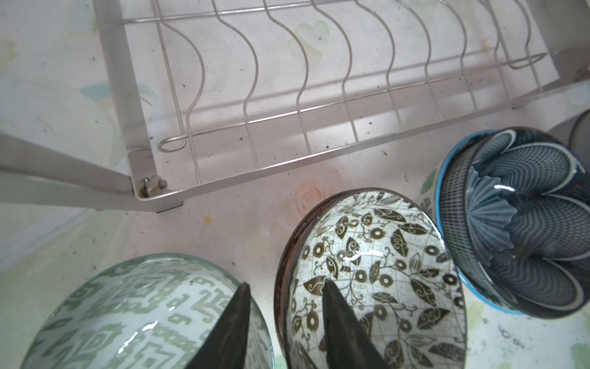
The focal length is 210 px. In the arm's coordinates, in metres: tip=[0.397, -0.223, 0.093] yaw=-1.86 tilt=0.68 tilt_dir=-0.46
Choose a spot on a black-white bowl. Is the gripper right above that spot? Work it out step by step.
Black-white bowl: at (383, 255)
Going straight down, the gripper lands at: (283, 291)
Gap right in the picture ≈ 0.078 m
Gap up in the picture ≈ 0.009 m
Picture right, in the arm's axes = (cos(yaw), sin(yaw)) = (cos(-1.86), sin(-1.86)) = (-0.285, -0.958)
Picture up, in the arm's axes = (-sin(yaw), cos(yaw)) = (0.958, -0.285)
Move = gap right × picture right + gap up × picture up = 0.078 × (-0.285, -0.958) + 0.009 × (0.958, -0.285) = (-0.014, -0.077) m
Target = tip + move = (0.397, -0.223) + (-0.014, -0.077) = (0.383, -0.300) m
Distance to move = √((-0.014)² + (-0.077)²) = 0.078 m
Lined up (within 0.02 m)? 0.078 ≥ 0.02, so no
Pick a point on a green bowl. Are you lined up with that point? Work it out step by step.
Green bowl: at (143, 319)
Going straight down, the gripper lands at: (283, 291)
Gap right in the picture ≈ -0.088 m
Gap up in the picture ≈ -0.028 m
Picture right, in the arm's axes = (cos(yaw), sin(yaw)) = (cos(-1.86), sin(-1.86)) = (-0.285, -0.958)
Picture up, in the arm's axes = (-sin(yaw), cos(yaw)) = (0.958, -0.285)
Move = gap right × picture right + gap up × picture up = -0.088 × (-0.285, -0.958) + (-0.028) × (0.958, -0.285) = (-0.002, 0.092) m
Target = tip + move = (0.397, -0.223) + (-0.002, 0.092) = (0.395, -0.131) m
Distance to move = √((-0.002)² + 0.092²) = 0.092 m
Lined up (within 0.02 m)? 0.092 ≥ 0.02, so no
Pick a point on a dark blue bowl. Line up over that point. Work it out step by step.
Dark blue bowl: at (526, 224)
Going straight down, the gripper lands at: (283, 291)
Gap right in the picture ≈ 0.207 m
Gap up in the picture ≈ 0.028 m
Picture right, in the arm's axes = (cos(yaw), sin(yaw)) = (cos(-1.86), sin(-1.86)) = (-0.285, -0.958)
Picture up, in the arm's axes = (-sin(yaw), cos(yaw)) = (0.958, -0.285)
Move = gap right × picture right + gap up × picture up = 0.207 × (-0.285, -0.958) + 0.028 × (0.958, -0.285) = (-0.032, -0.206) m
Target = tip + move = (0.397, -0.223) + (-0.032, -0.206) = (0.365, -0.429) m
Distance to move = √((-0.032)² + (-0.206)²) = 0.208 m
Lined up to begin with (within 0.02 m)? 0.208 ≥ 0.02, so no
